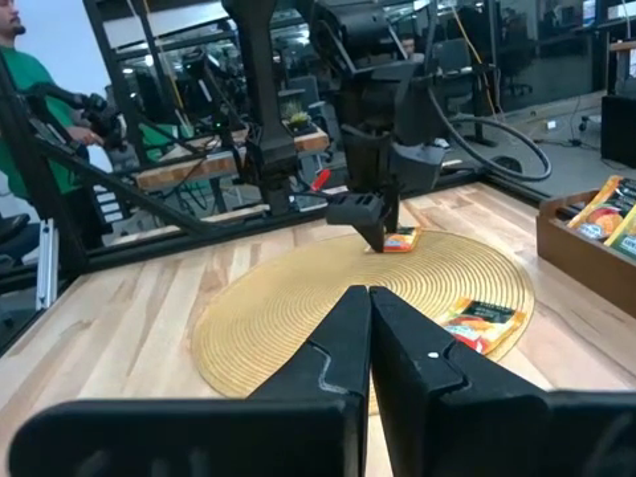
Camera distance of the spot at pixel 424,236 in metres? Around 0.601 m.
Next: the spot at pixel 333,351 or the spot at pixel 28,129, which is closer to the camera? The spot at pixel 333,351.
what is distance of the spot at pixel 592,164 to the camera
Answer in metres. Around 3.067 m.
